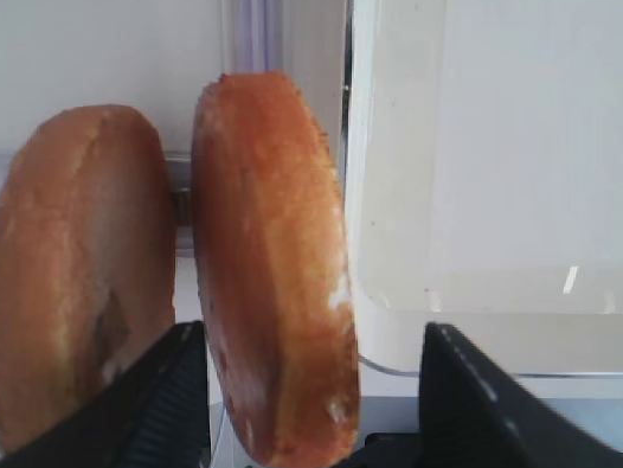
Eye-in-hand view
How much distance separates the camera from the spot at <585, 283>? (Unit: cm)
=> 22 cm
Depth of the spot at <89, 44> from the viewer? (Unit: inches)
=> 7 in
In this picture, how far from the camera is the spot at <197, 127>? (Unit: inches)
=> 6 in
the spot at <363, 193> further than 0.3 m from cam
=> no
